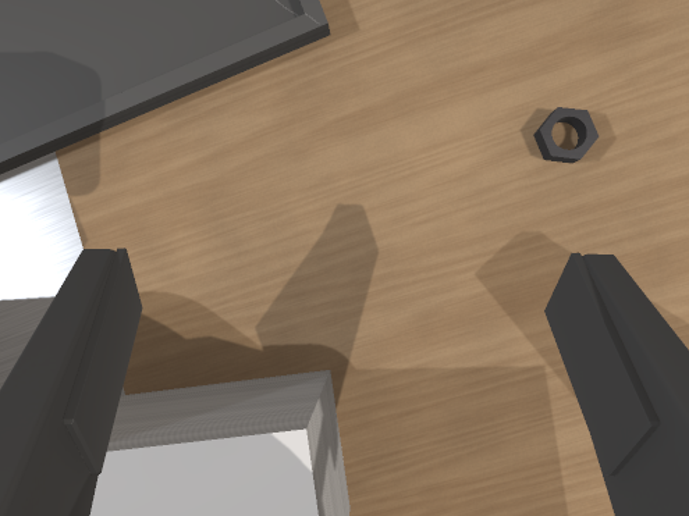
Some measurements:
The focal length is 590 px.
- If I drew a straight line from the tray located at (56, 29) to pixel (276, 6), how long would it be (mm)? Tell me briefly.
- Around 82 mm.
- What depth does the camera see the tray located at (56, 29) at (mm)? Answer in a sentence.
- Its depth is about 209 mm.
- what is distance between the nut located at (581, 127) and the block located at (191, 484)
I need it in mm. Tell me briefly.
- Somewhere around 160 mm.
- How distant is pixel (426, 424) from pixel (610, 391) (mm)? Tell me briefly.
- Roughly 111 mm.
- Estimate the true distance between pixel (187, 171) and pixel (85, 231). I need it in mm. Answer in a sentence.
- They're about 44 mm apart.
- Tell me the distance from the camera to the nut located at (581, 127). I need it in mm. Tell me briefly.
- Around 197 mm.
